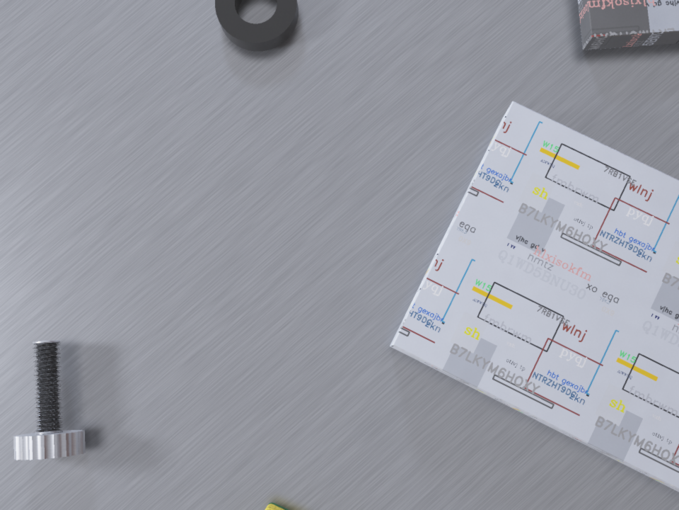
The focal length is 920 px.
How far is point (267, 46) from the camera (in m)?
0.694
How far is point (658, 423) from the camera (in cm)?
61.6
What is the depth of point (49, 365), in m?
0.648
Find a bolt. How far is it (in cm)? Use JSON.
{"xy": [49, 411], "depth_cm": 64.5}
